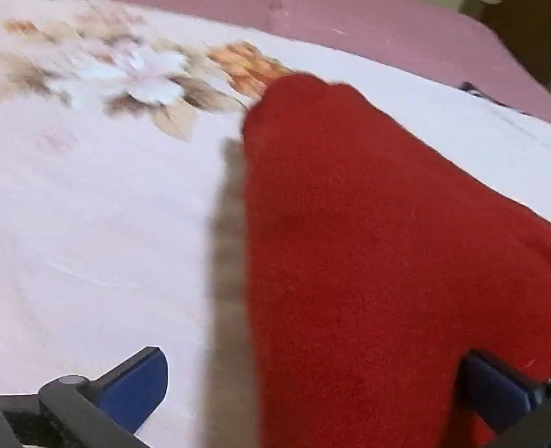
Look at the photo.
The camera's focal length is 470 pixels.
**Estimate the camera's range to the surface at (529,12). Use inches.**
106.6 inches

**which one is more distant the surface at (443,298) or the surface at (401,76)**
The surface at (401,76)

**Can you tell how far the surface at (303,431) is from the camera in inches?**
4.5 inches

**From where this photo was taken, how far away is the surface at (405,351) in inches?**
4.8 inches

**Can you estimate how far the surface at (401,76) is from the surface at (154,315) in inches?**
13.9 inches

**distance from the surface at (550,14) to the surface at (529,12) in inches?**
6.8 inches

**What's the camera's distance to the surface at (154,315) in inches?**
7.5 inches

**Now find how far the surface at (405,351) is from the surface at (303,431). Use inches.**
1.4 inches

